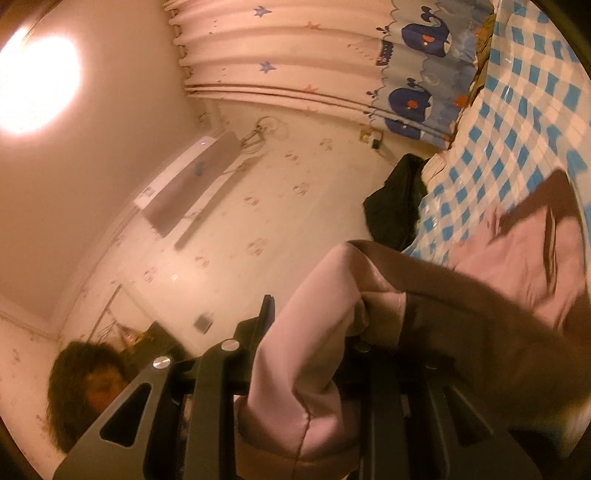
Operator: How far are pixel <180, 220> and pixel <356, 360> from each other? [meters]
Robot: It comes to 1.59 meters.
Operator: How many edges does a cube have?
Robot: Twelve edges
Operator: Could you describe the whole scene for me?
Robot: The view is a strongly tilted, wide-angle look at a room with pale walls, a bright ceiling light and a long boxy unit mounted high on the wall. A patterned curtain with whales and stars hangs near a blue-and-white checked surface. In front, dark gripper jaws hold pink and brown cloth, and someone with dark curly hair is at the lower left.
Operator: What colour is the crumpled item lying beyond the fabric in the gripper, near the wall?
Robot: It is black.
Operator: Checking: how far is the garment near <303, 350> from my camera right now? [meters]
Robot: Approximately 0.07 meters.
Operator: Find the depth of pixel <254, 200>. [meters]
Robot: It's about 1.51 meters away.
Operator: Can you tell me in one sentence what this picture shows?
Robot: A black gripper is holding a piece of soft fabric in a room, with a person's head visible off to one side.
